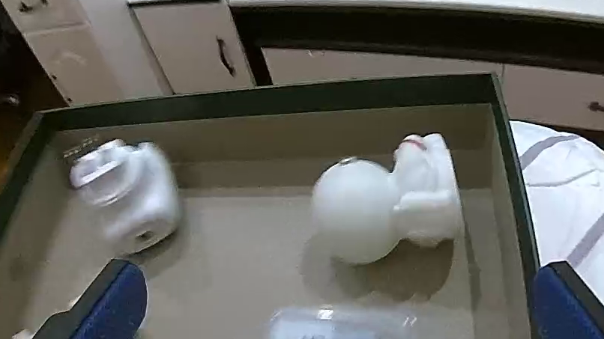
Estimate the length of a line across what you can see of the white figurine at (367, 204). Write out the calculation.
Physical size ≈ 6.7 cm
Endpoints: (313, 219), (456, 181)
Apparent size = sqrt((456 - 313)^2 + (219 - 181)^2) = 148 px
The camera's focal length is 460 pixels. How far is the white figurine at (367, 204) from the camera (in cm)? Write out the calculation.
Distance from the camera = focal length * physical size / apparent size = 460 * 6.7 / 148 = 20.8 cm
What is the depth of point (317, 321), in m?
0.171
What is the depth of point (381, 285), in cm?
21.2
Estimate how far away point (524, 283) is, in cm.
16.1
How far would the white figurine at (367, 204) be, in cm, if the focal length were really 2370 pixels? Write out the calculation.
Distance from the camera = focal length * physical size / apparent size = 2370 * 6.7 / 148 = 107.3 cm
